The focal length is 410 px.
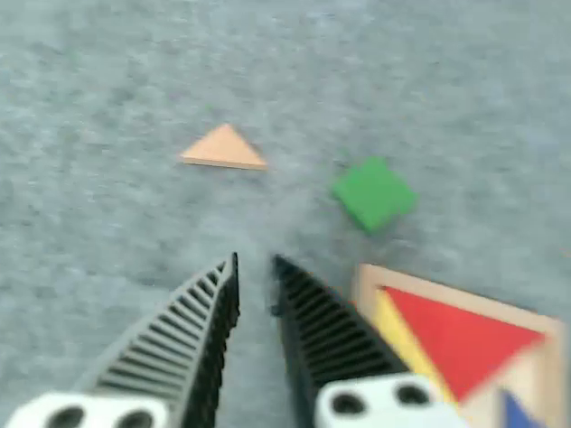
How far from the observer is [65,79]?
21.8 centimetres

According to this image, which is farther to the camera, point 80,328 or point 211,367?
point 80,328

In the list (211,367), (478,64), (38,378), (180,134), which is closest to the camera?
(211,367)

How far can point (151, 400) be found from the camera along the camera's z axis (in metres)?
0.073

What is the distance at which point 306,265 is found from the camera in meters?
0.205

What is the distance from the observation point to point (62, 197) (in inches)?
7.84

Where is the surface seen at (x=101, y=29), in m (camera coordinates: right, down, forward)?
(-0.103, -0.103, 0.230)

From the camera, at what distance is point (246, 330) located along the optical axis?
0.628 ft

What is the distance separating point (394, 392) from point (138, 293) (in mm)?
145

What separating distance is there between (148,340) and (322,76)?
192 mm

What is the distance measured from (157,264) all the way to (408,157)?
0.147 metres

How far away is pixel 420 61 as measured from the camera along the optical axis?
25.5 centimetres

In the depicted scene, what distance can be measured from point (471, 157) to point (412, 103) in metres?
0.046

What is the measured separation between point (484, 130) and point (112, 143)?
8.25 inches

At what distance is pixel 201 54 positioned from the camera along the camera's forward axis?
234 millimetres

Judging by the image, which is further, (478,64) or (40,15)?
(478,64)

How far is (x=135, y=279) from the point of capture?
19.2cm

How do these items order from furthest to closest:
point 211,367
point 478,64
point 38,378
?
point 478,64 > point 38,378 > point 211,367

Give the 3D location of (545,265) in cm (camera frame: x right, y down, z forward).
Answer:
(14.0, 2.8, 22.1)

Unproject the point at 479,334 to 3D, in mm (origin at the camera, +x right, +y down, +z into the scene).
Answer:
(95, 59, 201)

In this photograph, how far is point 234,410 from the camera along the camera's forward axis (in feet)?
0.594

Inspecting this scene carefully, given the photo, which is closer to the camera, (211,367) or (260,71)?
(211,367)

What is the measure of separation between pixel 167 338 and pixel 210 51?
18.8 cm
